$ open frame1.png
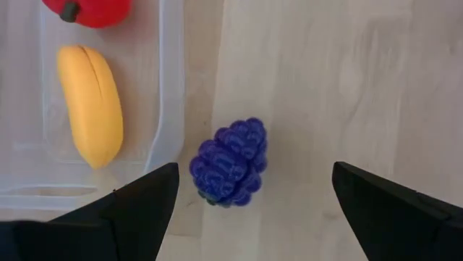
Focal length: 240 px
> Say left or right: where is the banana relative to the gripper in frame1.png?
left
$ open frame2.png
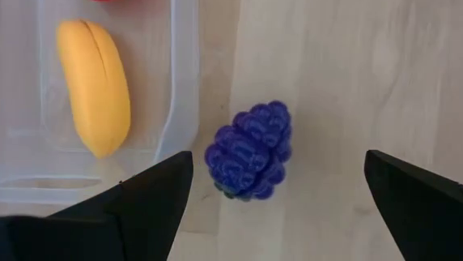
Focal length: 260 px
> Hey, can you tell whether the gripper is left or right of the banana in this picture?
right
